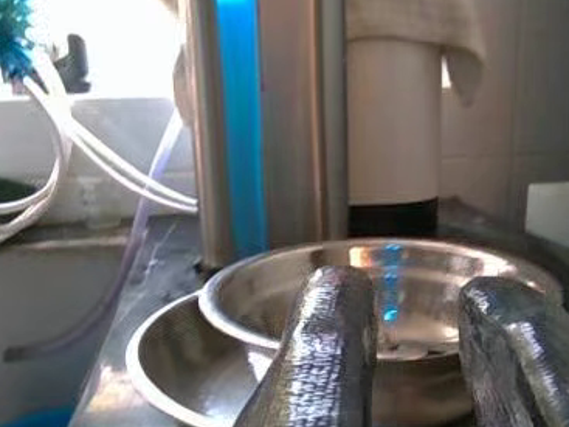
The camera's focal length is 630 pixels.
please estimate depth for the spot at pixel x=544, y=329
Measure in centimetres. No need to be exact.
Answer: 7 centimetres
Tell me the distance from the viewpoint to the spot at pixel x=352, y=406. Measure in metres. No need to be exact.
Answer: 0.06 metres
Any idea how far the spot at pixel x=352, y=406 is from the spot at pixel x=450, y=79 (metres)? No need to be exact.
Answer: 0.51 metres
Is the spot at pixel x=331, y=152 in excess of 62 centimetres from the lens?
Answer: No
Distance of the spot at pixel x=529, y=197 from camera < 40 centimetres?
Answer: No
